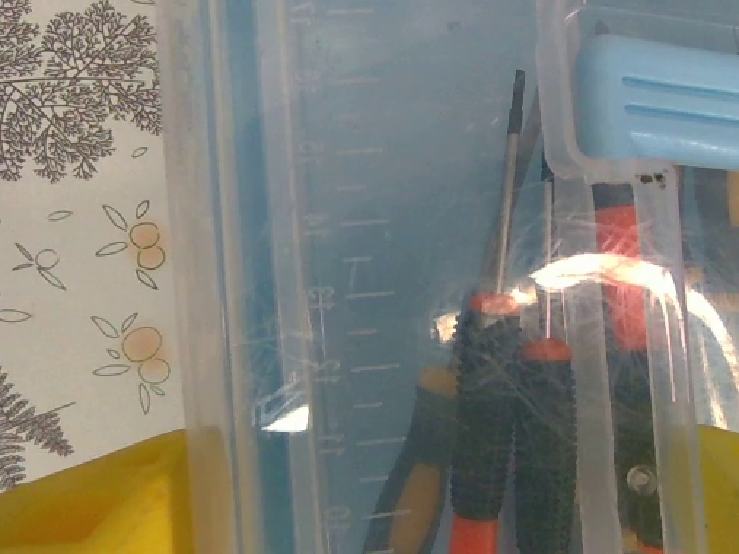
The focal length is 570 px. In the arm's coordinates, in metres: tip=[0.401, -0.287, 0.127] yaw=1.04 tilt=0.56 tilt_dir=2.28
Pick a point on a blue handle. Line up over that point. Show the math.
Blue handle: at (728, 105)
Going straight down, the gripper lands at: (392, 376)
Error right in the image ≈ 0.048 m
Error up in the image ≈ 0.059 m
Image right, in the arm's axes = (cos(yaw), sin(yaw)) = (cos(1.04), sin(1.04)) = (0.506, 0.862)
Image up, in the arm's axes = (-sin(yaw), cos(yaw)) = (-0.862, 0.506)
Move = error right * image right + error up * image up = 0.048 * (0.506, 0.862) + 0.059 * (-0.862, 0.506) = (-0.027, 0.071) m
New position = tip + move = (0.401, -0.287) + (-0.027, 0.071) = (0.374, -0.216) m
Length of the move = sqrt((-0.027)^2 + 0.071^2) = 0.076 m
Lined up before the move (within 0.02 m)? 0.076 >= 0.02, so no
